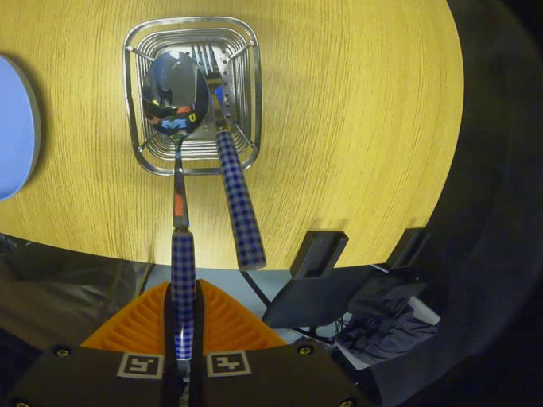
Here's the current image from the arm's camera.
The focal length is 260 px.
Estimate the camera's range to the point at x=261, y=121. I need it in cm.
24.0cm

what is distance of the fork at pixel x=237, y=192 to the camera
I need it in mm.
137mm

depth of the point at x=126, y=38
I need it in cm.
16.4cm

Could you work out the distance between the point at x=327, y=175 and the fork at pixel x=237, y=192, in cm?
17.2cm

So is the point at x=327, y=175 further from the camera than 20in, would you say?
No

